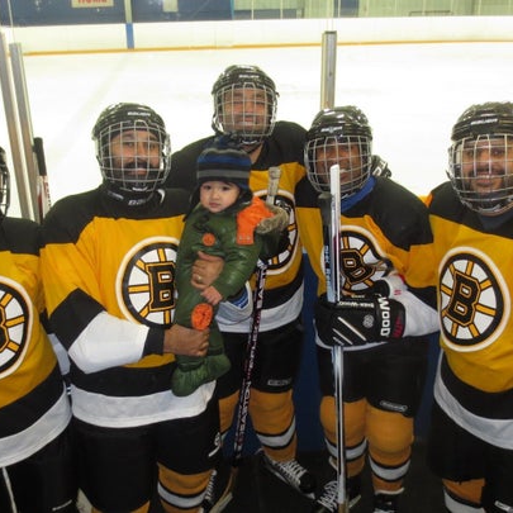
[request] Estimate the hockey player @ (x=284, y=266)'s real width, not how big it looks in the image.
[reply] 1.8 ft
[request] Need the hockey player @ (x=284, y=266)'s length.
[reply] 4.9 ft
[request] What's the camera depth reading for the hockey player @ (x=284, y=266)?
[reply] 8.4 ft
